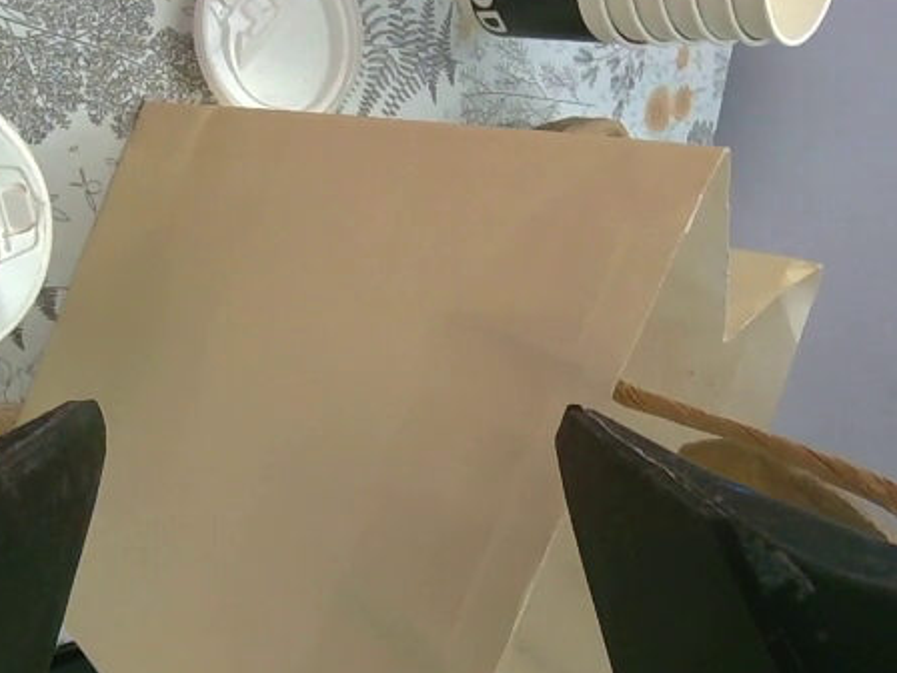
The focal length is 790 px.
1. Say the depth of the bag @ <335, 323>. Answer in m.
0.251 m.
